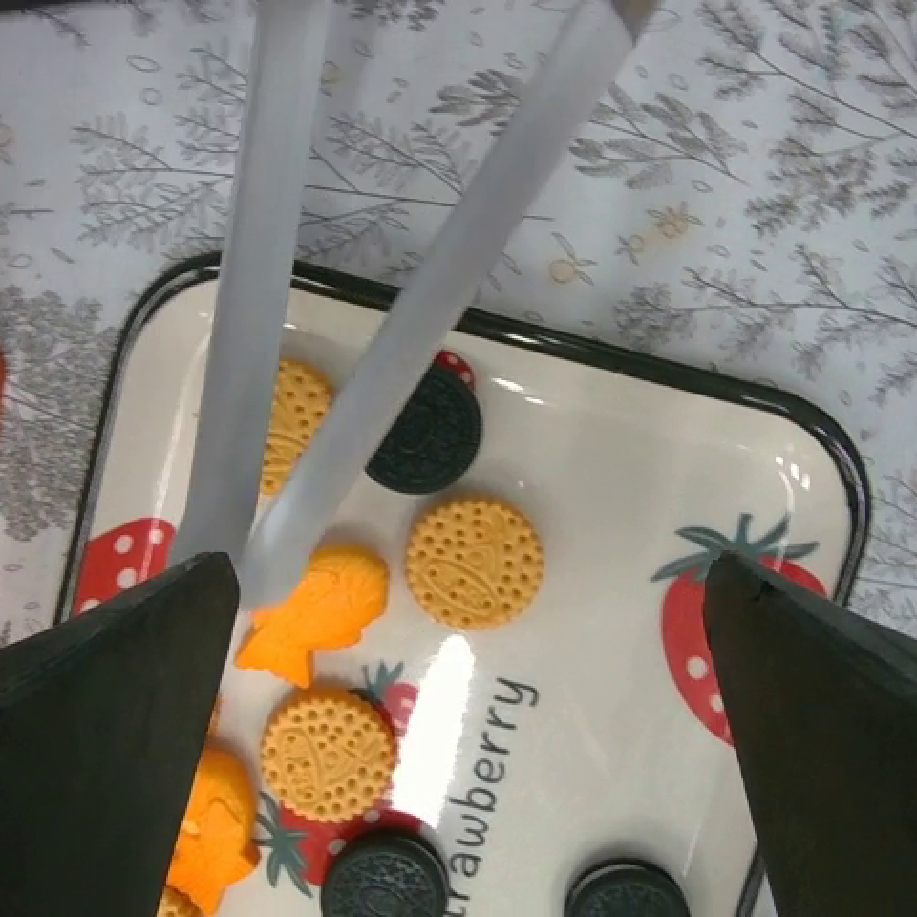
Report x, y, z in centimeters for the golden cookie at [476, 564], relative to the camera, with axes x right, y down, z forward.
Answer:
(0.2, 3.4, 28.9)
